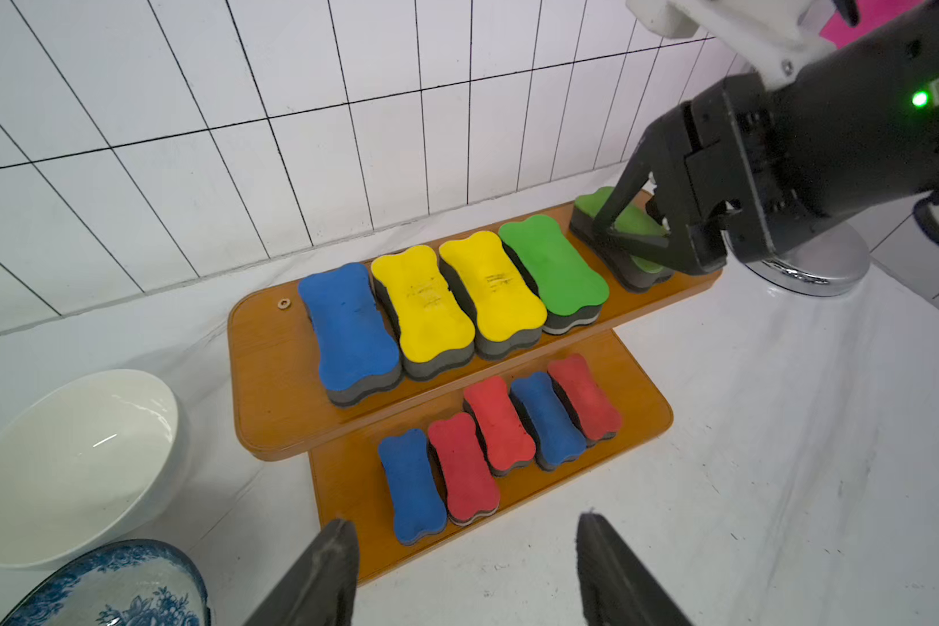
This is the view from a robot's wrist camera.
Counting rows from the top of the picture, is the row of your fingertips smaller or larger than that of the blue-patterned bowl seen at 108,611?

smaller

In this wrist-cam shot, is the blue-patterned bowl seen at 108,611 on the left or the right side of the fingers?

left

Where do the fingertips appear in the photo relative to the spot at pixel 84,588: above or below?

above

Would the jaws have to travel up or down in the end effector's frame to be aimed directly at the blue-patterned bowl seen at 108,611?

down

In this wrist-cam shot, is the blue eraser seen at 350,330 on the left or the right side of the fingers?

left

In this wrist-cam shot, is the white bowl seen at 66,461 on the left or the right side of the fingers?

left

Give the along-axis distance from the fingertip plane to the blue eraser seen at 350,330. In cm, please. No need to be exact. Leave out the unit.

10

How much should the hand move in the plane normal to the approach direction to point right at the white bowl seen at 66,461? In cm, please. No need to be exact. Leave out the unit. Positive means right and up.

-28, -13

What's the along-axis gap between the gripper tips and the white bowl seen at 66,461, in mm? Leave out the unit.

140

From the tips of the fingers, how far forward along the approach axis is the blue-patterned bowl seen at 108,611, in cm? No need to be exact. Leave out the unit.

7

